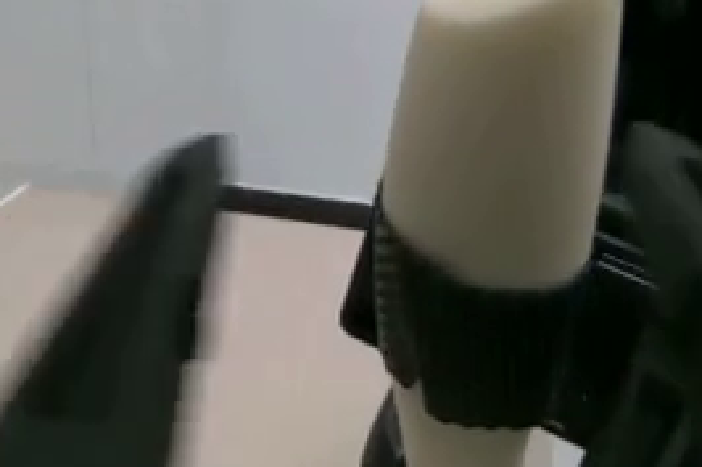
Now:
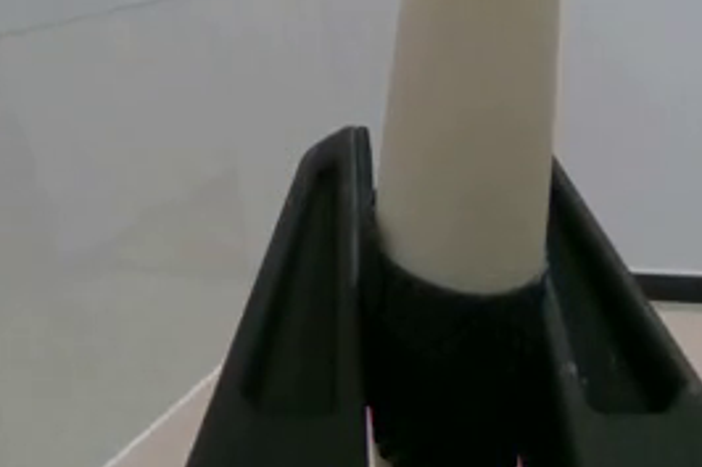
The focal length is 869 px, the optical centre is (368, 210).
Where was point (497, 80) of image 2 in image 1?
moved
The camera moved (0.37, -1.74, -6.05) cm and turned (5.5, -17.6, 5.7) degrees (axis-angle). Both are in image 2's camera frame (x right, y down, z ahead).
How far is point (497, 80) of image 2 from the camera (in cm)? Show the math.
In image 1: it moved, so can't triangulate
Depth ≈ 7.9 cm
